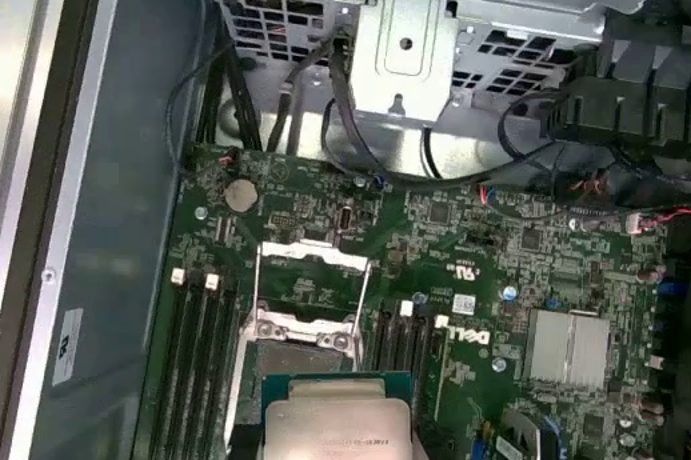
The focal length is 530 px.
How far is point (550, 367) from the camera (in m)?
0.32
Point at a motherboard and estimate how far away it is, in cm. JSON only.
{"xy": [514, 306], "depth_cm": 32.5}
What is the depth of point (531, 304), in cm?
32.5
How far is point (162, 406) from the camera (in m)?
0.32
